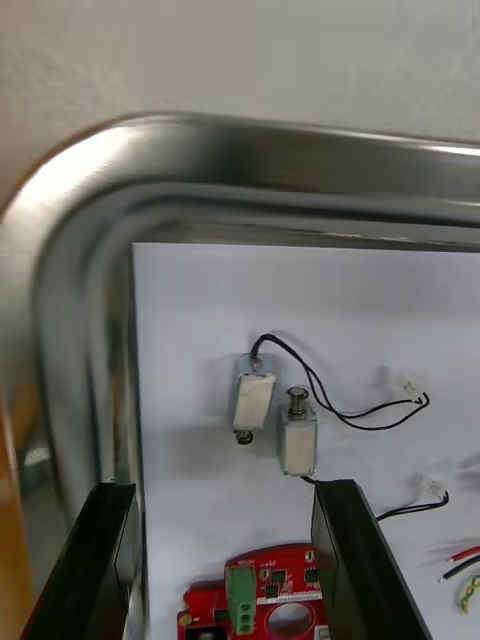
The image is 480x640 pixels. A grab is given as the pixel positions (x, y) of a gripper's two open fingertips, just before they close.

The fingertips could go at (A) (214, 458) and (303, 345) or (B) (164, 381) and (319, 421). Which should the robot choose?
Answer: A

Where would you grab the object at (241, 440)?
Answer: [[194, 483], [320, 307]]

